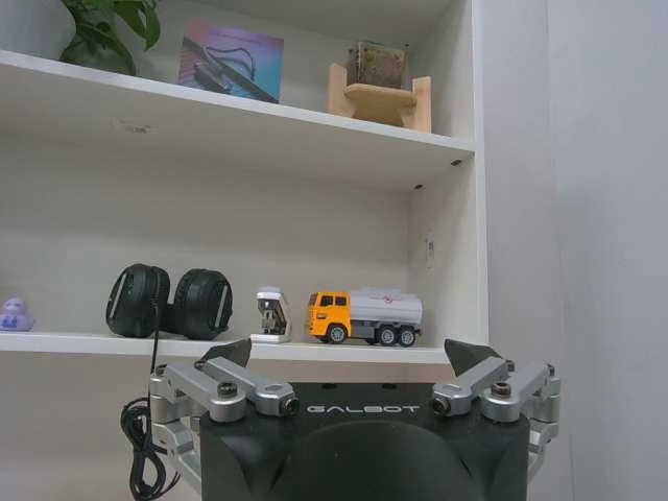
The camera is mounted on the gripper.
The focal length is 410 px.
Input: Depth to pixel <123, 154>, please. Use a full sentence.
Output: The camera depth at pixel <123, 154> is 749 millimetres.
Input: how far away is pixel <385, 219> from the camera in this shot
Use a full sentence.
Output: The photo places pixel <385, 219> at a depth of 884 millimetres.
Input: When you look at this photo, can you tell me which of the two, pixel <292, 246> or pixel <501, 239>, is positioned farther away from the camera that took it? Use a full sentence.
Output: Of pixel <292, 246> and pixel <501, 239>, the one farther from the camera is pixel <501, 239>.
